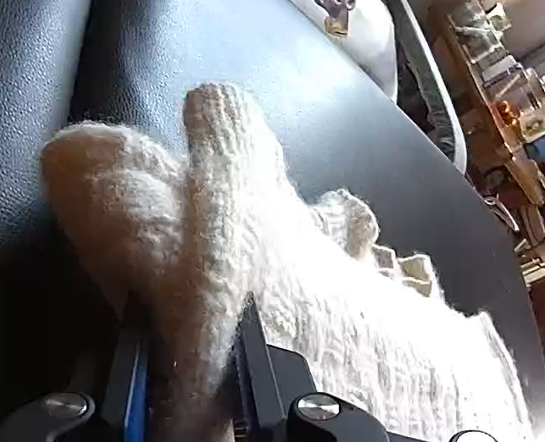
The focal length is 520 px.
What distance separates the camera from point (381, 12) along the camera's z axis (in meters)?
0.982

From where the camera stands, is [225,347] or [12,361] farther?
[12,361]

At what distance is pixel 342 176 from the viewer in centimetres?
39.5

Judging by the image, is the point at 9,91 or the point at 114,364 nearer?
the point at 114,364

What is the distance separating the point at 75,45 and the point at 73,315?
0.136 meters

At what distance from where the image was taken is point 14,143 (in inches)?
6.79

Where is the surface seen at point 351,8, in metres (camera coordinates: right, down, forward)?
(0.151, -0.375, 0.873)

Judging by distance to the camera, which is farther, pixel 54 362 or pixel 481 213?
pixel 481 213

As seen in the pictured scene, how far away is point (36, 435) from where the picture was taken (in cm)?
7.2

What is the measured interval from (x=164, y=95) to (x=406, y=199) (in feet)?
1.011

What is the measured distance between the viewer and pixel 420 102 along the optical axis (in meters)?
1.052

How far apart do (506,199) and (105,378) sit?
1.768m

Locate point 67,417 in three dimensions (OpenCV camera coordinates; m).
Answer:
(-0.033, 0.034, 0.077)

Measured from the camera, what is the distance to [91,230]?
0.126m

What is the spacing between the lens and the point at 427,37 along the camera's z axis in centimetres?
152.6

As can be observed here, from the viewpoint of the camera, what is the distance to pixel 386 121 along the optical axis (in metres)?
0.545

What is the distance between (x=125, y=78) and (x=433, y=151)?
1.666 feet

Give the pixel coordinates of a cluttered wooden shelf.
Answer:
(527, 157)
